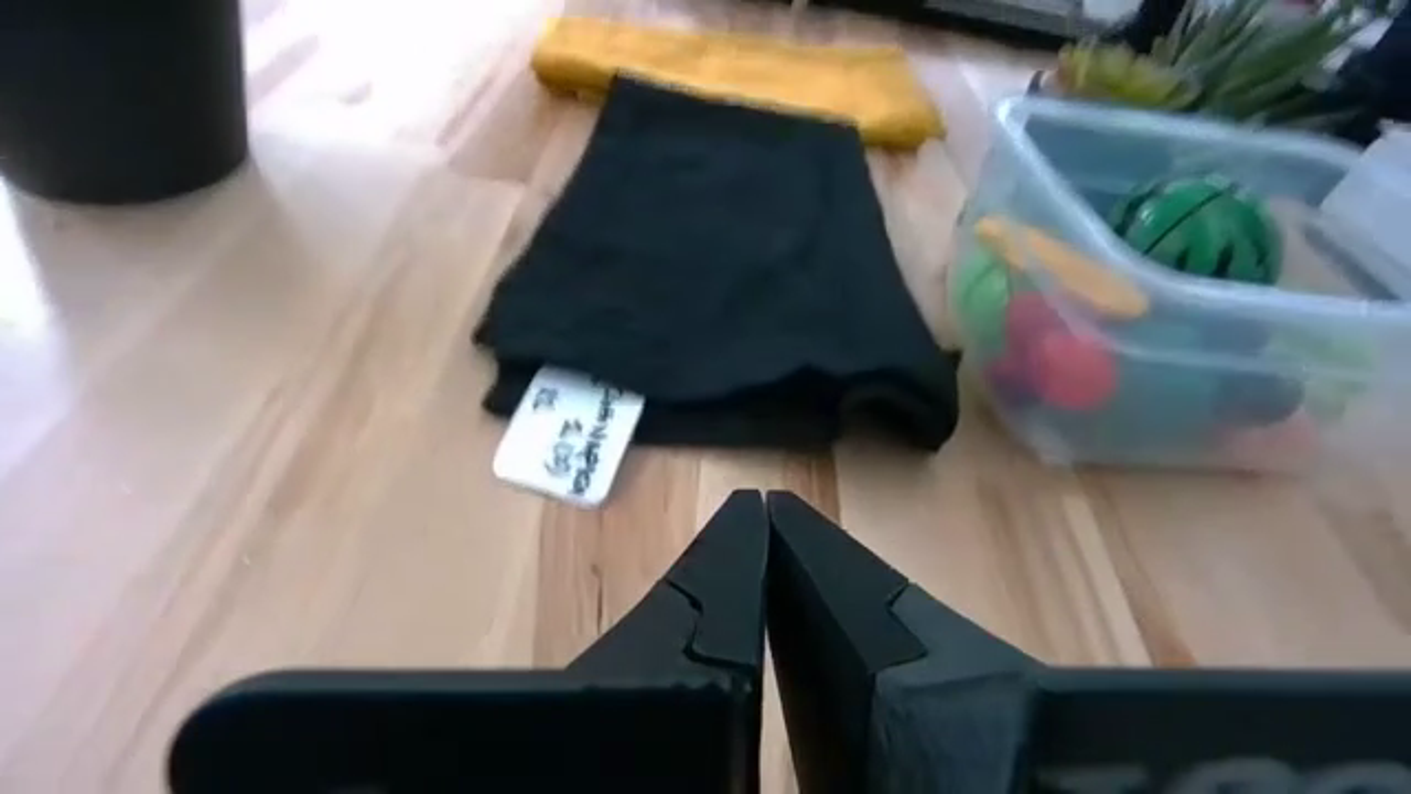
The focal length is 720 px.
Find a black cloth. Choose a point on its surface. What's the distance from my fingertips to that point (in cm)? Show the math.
Where the fingertips would meet: at (776, 528), depth ≈ 11.0 cm
Black cloth: at (702, 285), depth ≈ 27.6 cm
Forward = object depth − fingertip depth = 27.6 − 11.0 = 16.6 cm
Right of the fingertips ≈ -1.3 cm
Down from the fingertips ≈ -6.4 cm
Total distance = √(forward² + right² + down²) = √(16.6² + (-1.3)² + (-6.4)²) = 17.8 cm
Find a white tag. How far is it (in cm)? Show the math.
Location: (576, 417)
Opposite edges: (513, 414), (622, 458)
Span in the image = √((622 − 513)² + (458 − 414)²) = 118 px
Real span ≈ 3.7 cm
Depth = focal length × real span ÷ span in the image = 720 × 3.7 ÷ 118 = 22.6 cm
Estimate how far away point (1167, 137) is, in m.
0.27
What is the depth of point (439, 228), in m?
0.29
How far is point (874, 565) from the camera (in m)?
0.08
